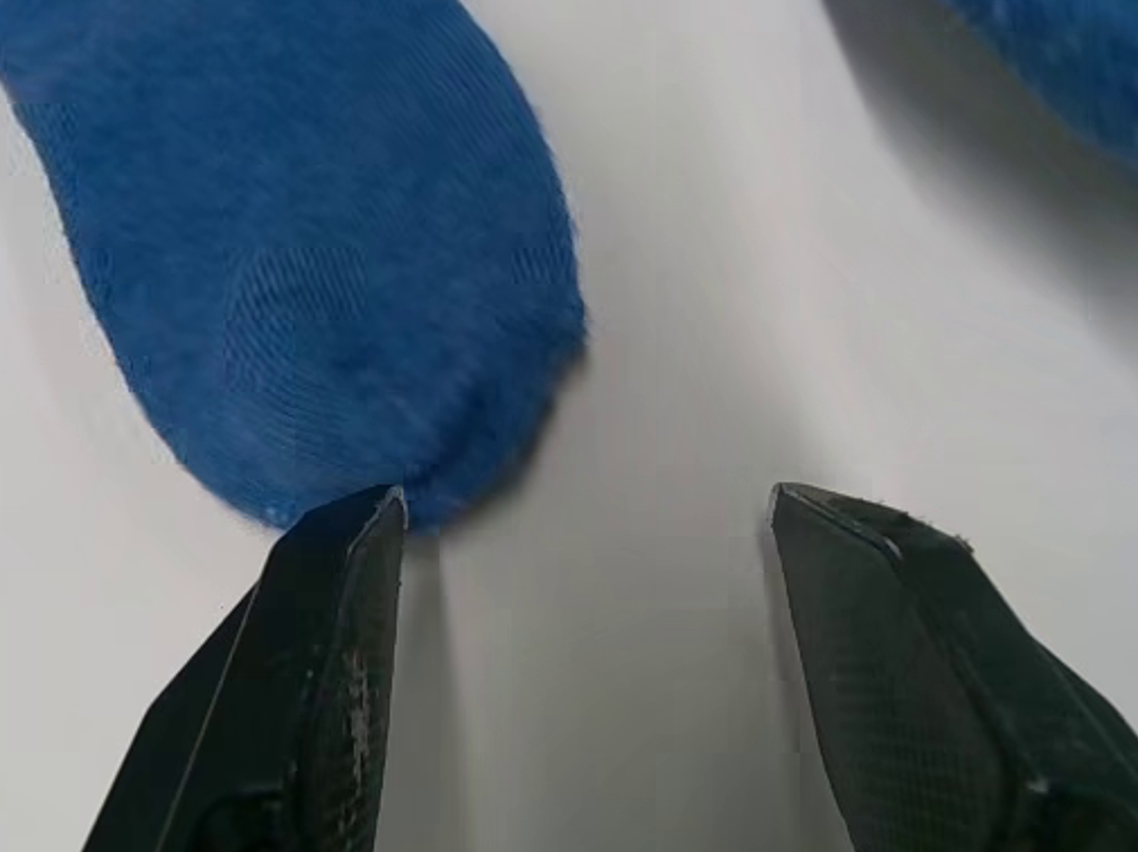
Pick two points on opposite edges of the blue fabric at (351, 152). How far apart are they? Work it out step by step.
Actual size ≈ 6.7 cm
Opposite edges: (82, 273), (512, 81)
Size in pixels = √((512 − 82)² + (273 − 81)²) = 471 px
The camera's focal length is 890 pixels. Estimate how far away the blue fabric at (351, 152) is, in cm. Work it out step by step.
Depth = focal length × actual size ÷ size in pixels = 890 × 6.7 ÷ 471 = 12.7 cm
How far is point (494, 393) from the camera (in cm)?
10.8
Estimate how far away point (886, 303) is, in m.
0.117
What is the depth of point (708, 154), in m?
0.132
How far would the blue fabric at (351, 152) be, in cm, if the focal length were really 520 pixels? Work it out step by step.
Depth = focal length × actual size ÷ size in pixels = 520 × 6.7 ÷ 471 = 7.4 cm
